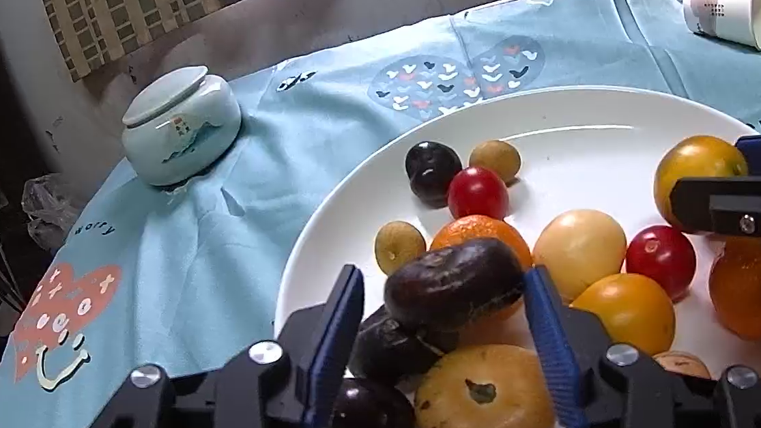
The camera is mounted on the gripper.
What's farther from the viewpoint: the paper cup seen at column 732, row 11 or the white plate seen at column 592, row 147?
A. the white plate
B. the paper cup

B

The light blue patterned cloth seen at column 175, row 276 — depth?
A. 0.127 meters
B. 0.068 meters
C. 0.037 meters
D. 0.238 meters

D

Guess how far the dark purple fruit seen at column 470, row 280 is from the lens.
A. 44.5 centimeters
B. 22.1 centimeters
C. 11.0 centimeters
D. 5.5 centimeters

C

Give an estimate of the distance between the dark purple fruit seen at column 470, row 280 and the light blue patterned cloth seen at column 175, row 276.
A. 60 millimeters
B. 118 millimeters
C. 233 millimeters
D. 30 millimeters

C

